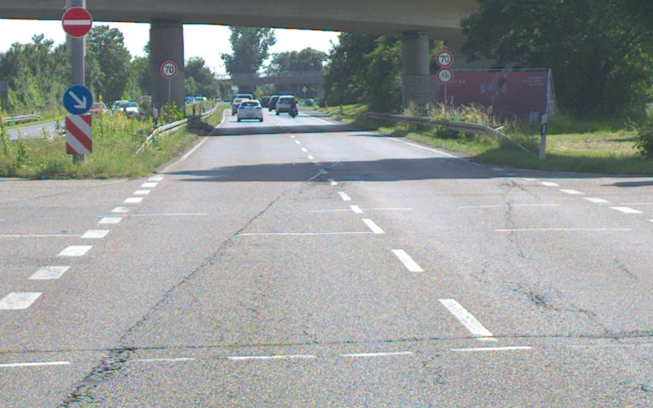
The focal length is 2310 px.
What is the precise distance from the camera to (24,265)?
21.4m

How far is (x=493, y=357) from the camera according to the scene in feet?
44.7

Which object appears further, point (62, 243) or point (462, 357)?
point (62, 243)

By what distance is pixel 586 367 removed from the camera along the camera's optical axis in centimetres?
1314

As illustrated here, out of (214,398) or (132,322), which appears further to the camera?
(132,322)

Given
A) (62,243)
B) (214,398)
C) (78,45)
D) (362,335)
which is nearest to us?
(214,398)

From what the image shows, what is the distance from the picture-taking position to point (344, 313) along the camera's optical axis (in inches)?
647

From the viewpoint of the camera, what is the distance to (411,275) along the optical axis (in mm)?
19916

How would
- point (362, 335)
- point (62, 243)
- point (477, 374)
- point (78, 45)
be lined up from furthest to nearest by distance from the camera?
point (78, 45), point (62, 243), point (362, 335), point (477, 374)

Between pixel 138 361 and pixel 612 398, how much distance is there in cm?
302

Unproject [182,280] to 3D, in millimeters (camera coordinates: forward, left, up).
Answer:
(19594, 1226, -645)

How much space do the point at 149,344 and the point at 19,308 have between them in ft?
8.86

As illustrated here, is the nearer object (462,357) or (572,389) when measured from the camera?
(572,389)

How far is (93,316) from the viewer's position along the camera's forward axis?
53.6 ft

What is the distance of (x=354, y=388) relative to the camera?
40.2ft

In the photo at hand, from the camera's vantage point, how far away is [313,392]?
12.1 m

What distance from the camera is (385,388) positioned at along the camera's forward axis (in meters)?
12.3

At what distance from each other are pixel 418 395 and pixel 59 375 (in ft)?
6.84

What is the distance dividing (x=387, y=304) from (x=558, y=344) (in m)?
2.87

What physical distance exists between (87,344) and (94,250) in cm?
912

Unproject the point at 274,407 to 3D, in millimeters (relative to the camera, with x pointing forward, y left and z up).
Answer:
(11440, 257, -1000)

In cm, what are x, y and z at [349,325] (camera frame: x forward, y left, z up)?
(1552, -15, -81)

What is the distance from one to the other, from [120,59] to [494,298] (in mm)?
27569
